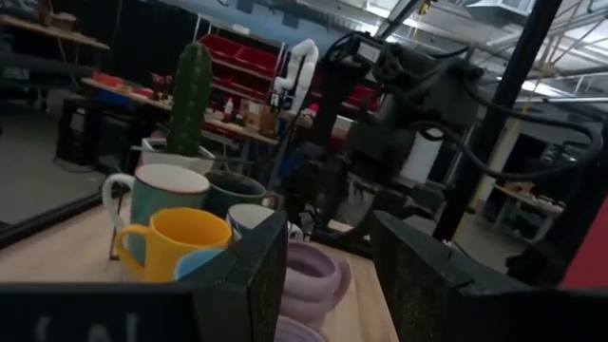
What is the distance that the fingertips are from the white handle at (121, 179) (centimeters)? Round it. -> 40
Please report the distance between the lens and the green mug at (167, 186). Answer in centimeters. Round it. -> 38
In the direction the gripper is pointing, how far off is the blue mug at (193, 257) (centimeters)? Round it. -> 16
Could you tell me how far to the left or right the green mug at (167, 186) is from the fingers (centimeters)? Round it. Positive means right. -> -18
Before grasping the blue mug at (193, 257), what lateral and vertical alignment move is needed (centimeters)? Round it. Positive means right and down. -> [-12, +12]
